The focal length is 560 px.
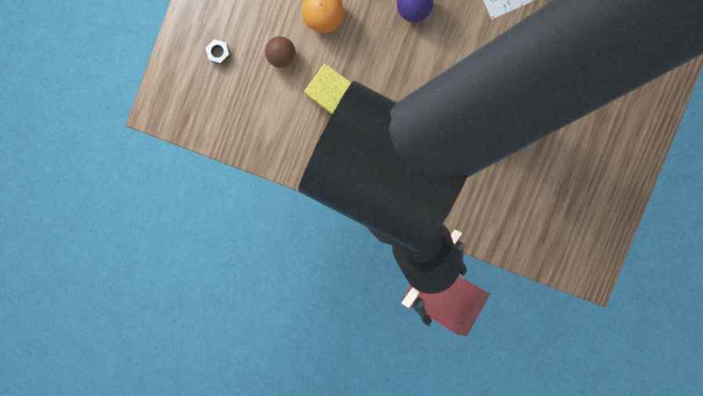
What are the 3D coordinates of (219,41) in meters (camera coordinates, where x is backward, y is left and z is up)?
(-1.034, 0.246, 0.291)

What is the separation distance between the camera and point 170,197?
1.889 metres

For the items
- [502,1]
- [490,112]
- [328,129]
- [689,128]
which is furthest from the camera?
[689,128]

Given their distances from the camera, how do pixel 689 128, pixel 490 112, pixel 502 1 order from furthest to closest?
pixel 689 128 → pixel 502 1 → pixel 490 112

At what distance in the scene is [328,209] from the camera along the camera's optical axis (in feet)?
6.193

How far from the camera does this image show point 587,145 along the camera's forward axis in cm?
105.8

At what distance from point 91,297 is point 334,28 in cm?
139.6

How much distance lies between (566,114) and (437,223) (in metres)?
0.121

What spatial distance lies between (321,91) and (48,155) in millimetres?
1304

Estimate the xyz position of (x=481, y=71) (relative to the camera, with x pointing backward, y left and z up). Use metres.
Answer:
(-0.383, -0.089, 0.087)

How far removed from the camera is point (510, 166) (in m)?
1.061

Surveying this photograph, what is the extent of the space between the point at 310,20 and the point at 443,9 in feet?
0.840

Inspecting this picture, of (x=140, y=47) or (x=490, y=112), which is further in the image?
(x=140, y=47)

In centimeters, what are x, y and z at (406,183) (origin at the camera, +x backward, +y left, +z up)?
(-42.0, -4.2, 1.1)

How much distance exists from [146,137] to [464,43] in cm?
123.2

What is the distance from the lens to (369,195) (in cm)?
42.8

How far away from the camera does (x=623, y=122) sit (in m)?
1.056

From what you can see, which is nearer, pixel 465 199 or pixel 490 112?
pixel 490 112

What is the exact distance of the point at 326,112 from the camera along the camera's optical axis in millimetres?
1059

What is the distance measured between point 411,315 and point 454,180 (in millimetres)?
1543

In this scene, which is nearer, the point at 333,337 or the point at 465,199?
the point at 465,199

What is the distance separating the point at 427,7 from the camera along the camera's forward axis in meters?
0.994

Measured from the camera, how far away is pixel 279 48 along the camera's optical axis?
99.8 centimetres
